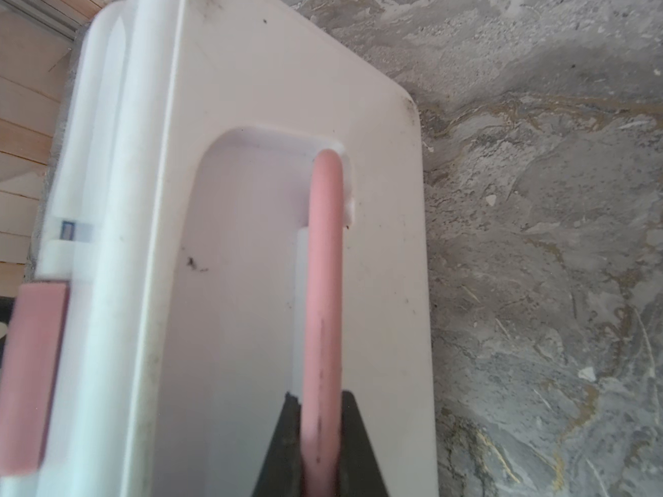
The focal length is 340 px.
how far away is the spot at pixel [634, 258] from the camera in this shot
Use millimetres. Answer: The camera is 160 mm from the spot at pixel [634, 258].
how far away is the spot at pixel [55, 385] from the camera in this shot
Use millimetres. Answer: The camera is 97 mm from the spot at pixel [55, 385].
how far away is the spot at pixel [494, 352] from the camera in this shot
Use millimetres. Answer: The camera is 184 mm from the spot at pixel [494, 352].
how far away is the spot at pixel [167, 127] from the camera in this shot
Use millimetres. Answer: The camera is 82 mm from the spot at pixel [167, 127].
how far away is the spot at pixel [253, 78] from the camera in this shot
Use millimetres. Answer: The camera is 102 mm from the spot at pixel [253, 78].
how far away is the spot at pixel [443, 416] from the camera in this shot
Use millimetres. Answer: The camera is 193 mm from the spot at pixel [443, 416].
